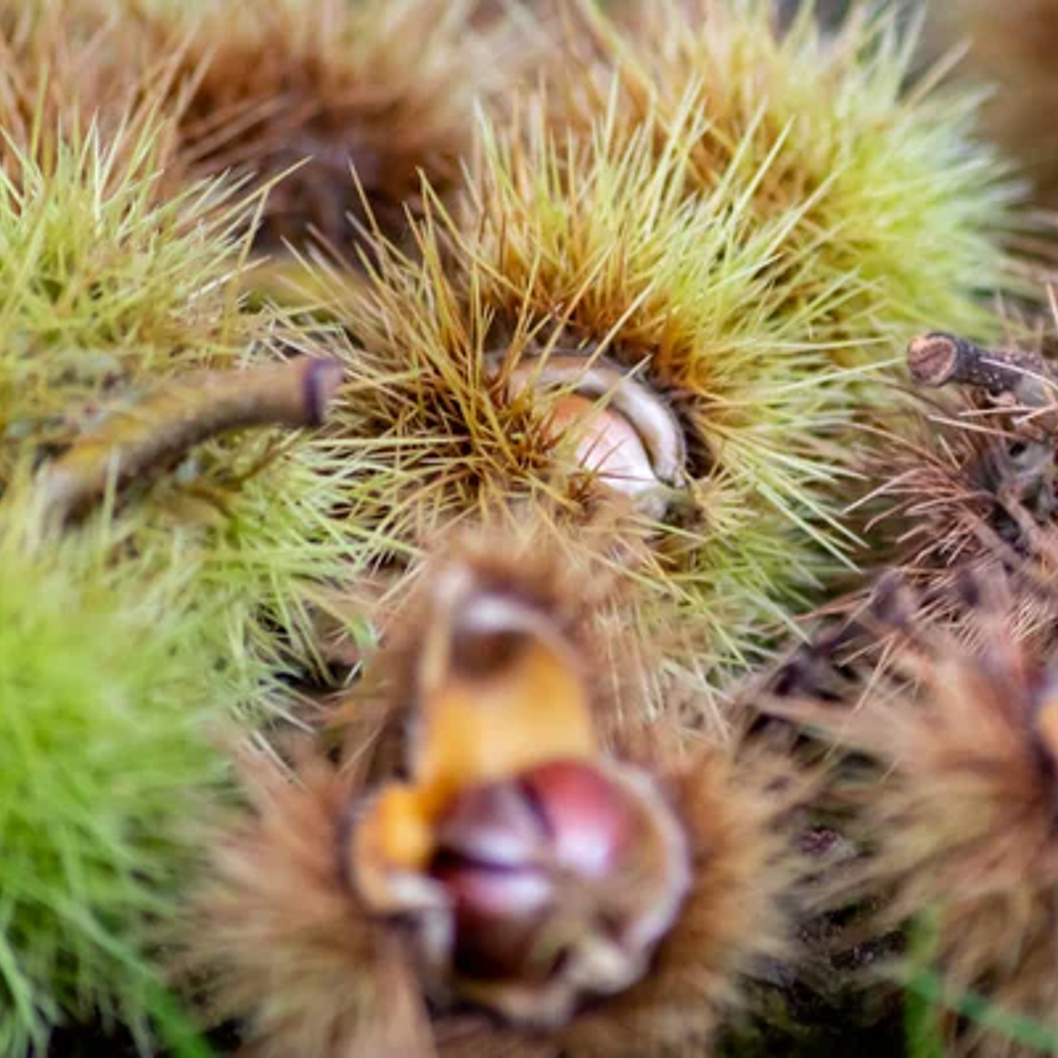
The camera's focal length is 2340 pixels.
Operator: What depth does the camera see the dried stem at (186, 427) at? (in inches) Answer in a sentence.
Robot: The dried stem at (186, 427) appears at a camera distance of 9.5 in.
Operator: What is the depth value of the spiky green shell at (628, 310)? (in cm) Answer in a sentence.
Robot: The distance from the camera to the spiky green shell at (628, 310) is 28.4 cm.
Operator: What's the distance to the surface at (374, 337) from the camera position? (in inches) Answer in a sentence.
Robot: In this image, the depth of the surface at (374, 337) is roughly 11.3 in.
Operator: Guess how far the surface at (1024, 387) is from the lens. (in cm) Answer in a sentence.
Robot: Relative to the camera, the surface at (1024, 387) sits at a depth of 28.3 cm.
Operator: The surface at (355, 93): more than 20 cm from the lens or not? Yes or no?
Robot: Yes
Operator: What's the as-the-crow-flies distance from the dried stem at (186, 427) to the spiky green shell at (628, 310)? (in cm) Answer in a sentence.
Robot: Measured in 3D, the distance from the dried stem at (186, 427) to the spiky green shell at (628, 310) is 6.3 cm.
